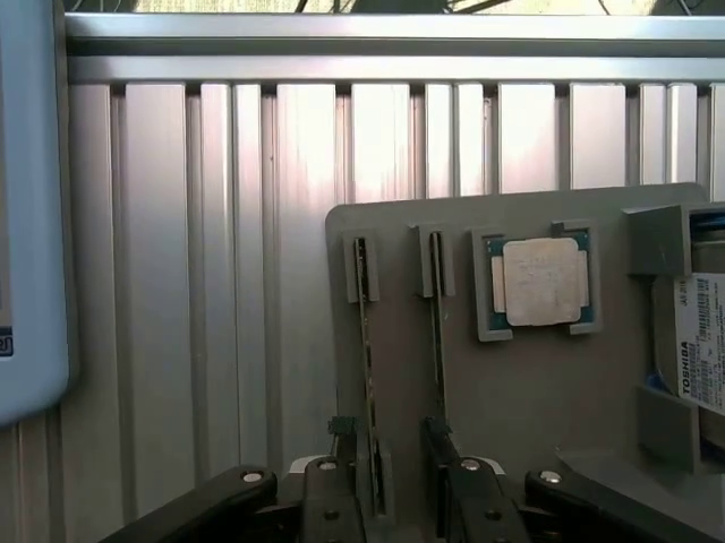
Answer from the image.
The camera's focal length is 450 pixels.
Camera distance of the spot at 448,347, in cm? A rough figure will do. Looks like 23cm.
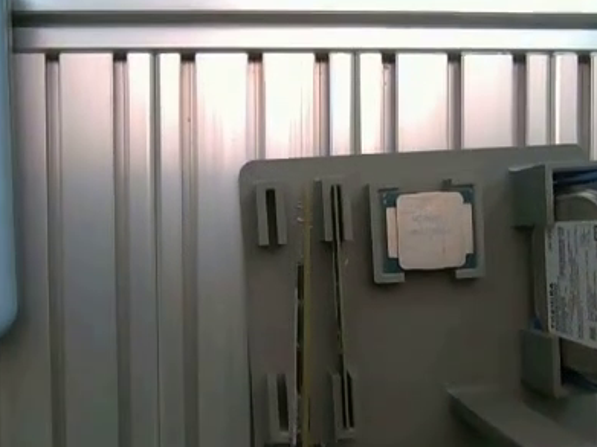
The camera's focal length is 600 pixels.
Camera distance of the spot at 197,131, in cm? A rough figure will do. Looks like 36cm.
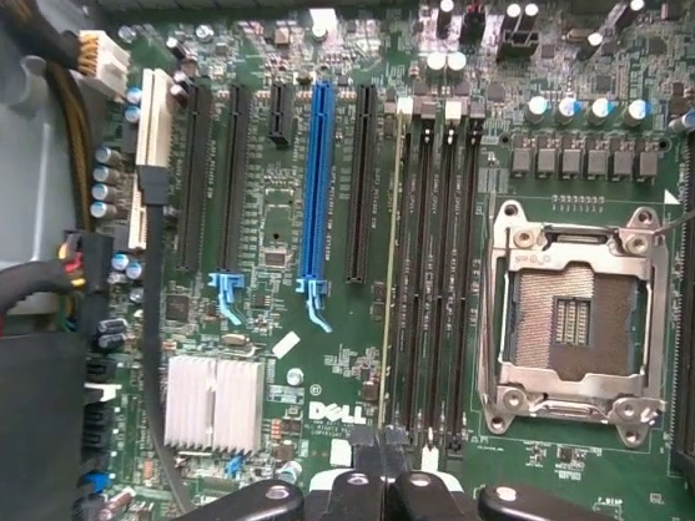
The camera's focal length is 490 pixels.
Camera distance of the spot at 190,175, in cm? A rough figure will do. Looks like 24cm.
